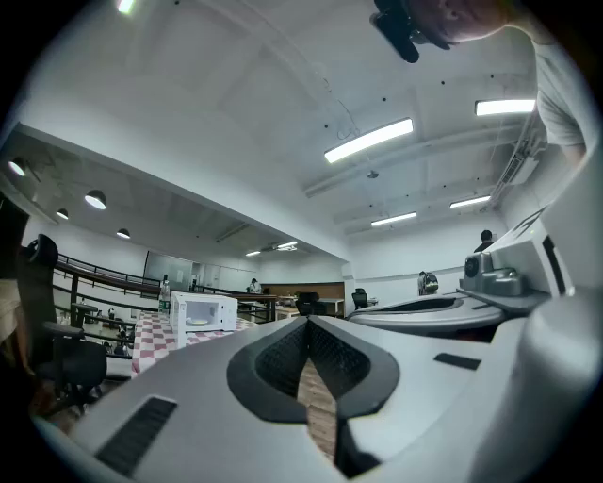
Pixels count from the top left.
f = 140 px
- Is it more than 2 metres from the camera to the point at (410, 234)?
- Yes
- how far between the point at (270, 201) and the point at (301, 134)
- 1.38 metres
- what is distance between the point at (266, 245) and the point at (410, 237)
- 5.70 metres
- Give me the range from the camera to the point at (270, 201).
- 2.55 metres
